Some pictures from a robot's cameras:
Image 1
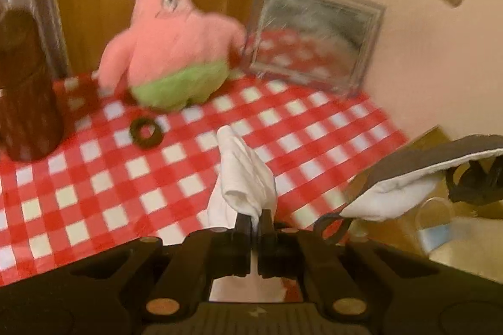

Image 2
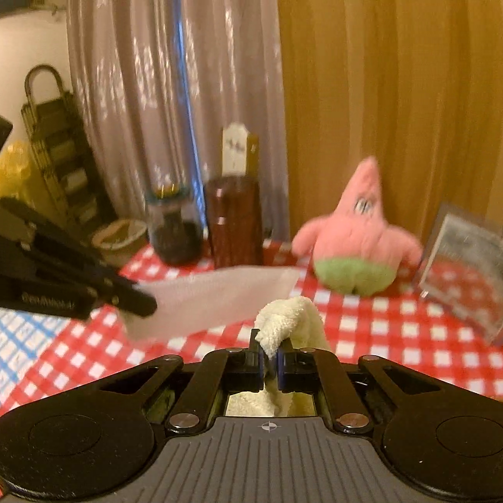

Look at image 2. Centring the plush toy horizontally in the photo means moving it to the left.
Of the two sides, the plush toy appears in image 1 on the left.
